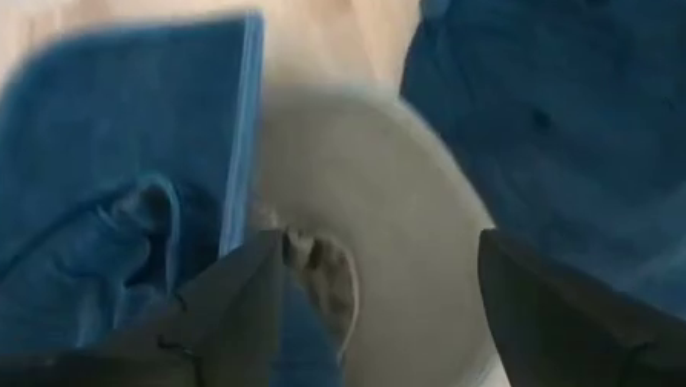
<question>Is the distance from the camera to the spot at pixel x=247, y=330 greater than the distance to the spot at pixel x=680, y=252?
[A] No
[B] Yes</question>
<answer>A</answer>
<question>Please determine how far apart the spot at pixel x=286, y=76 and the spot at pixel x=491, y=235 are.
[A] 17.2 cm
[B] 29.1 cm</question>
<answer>A</answer>
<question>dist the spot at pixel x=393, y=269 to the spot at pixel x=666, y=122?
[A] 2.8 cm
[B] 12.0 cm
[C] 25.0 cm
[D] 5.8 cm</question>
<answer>B</answer>
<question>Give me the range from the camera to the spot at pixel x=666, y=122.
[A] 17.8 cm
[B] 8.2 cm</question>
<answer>A</answer>
